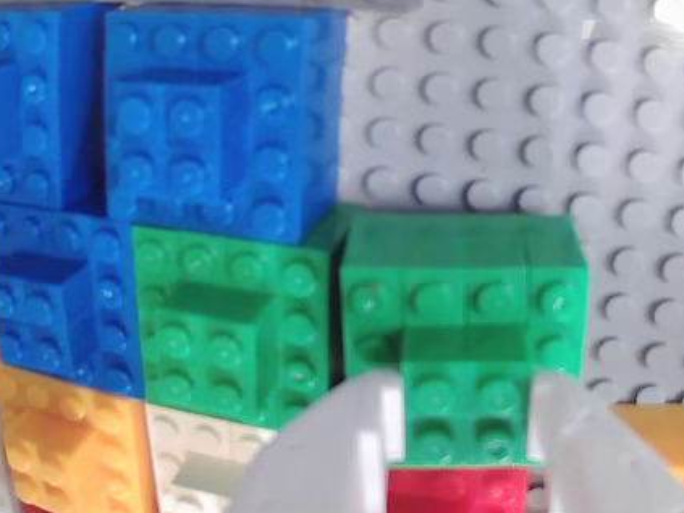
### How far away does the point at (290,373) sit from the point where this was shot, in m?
0.127 m.

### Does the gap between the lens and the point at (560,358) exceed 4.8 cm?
Yes.

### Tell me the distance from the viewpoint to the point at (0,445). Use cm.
15.4 cm.

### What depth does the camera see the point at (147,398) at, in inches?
5.3 in.

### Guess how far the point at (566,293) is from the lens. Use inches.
4.2 in.

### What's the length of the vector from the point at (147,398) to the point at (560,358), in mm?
64 mm.

